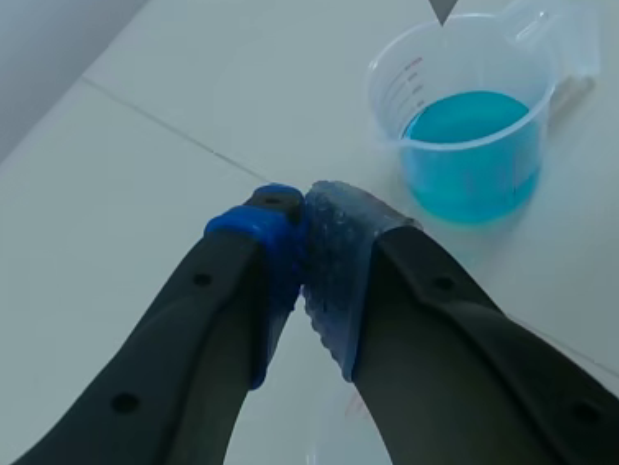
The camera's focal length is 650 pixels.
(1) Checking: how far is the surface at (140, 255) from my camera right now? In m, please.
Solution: 0.444 meters.
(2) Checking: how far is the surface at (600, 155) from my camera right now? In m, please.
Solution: 0.375 meters.
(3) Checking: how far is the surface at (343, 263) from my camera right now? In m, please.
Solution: 0.116 meters.
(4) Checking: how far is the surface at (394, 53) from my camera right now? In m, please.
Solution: 0.358 meters.
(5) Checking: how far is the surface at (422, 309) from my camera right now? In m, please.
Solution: 0.091 meters.
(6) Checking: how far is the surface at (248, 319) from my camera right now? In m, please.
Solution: 0.103 meters.
